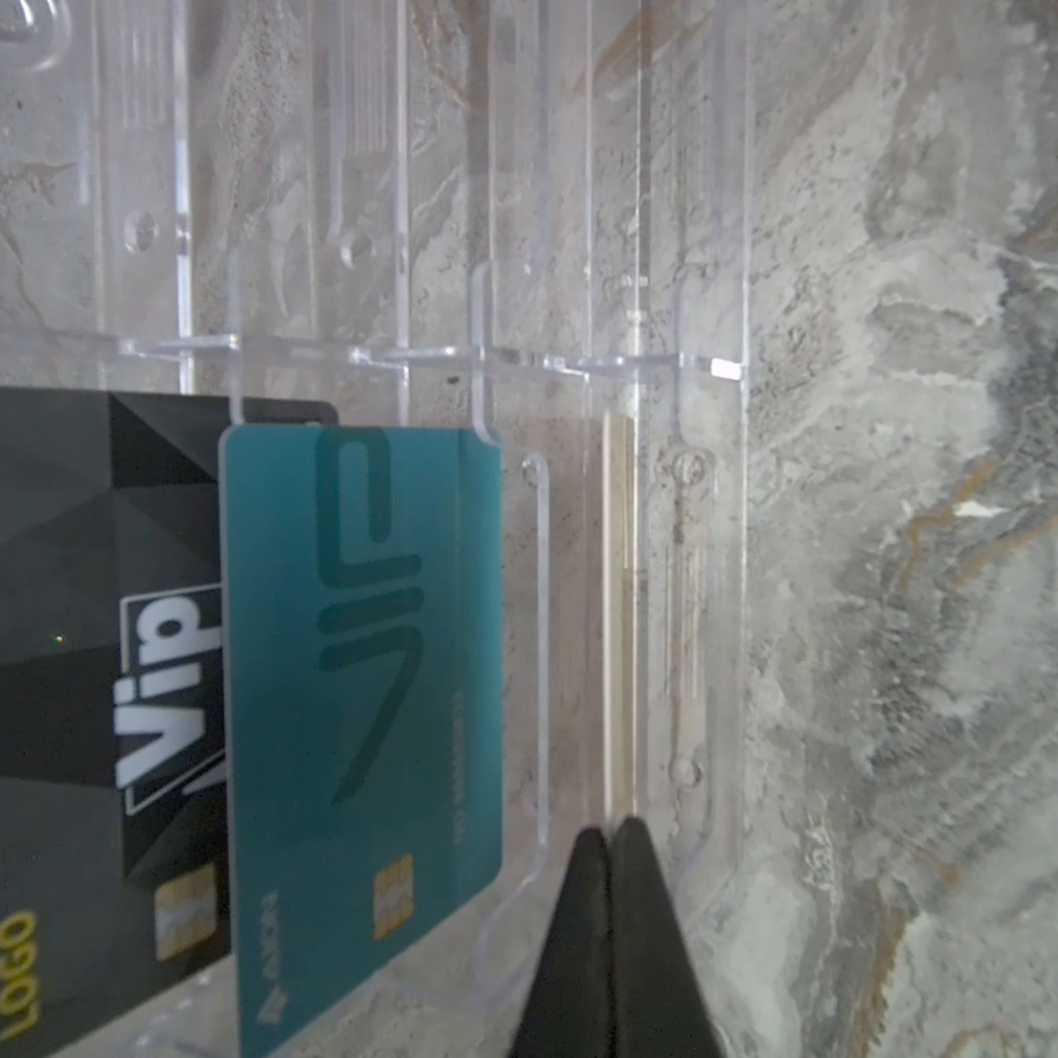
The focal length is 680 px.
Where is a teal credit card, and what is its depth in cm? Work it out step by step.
Location: (358, 514)
Edges: (358, 429), (366, 978)
Span in pixels = sqrt((366 - 358)^2 + (978 - 429)^2) = 549 px
Real span: about 8.8 cm
Depth = focal length * real span / span in pixels = 680 * 8.8 / 549 = 10.9 cm
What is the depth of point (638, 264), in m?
0.15
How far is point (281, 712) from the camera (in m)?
0.10
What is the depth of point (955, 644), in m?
0.13
